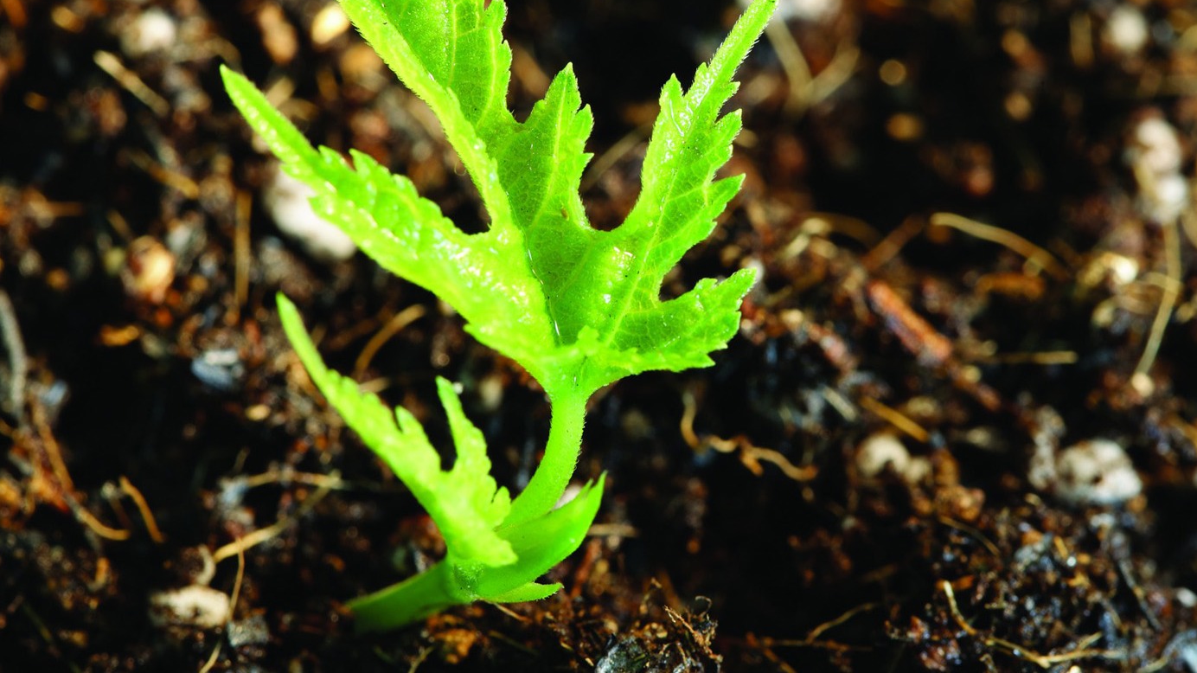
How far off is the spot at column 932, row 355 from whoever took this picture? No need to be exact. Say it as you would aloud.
one hundred nineteen millimetres

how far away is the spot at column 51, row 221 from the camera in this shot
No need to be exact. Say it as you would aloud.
one hundred nineteen millimetres

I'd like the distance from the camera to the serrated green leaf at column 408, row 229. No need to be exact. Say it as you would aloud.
ninety-one millimetres

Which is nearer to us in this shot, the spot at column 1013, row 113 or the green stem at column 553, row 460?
the green stem at column 553, row 460

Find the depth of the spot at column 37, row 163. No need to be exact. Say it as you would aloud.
one hundred twenty-one millimetres

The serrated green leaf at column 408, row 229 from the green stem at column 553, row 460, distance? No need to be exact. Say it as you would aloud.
sixteen millimetres

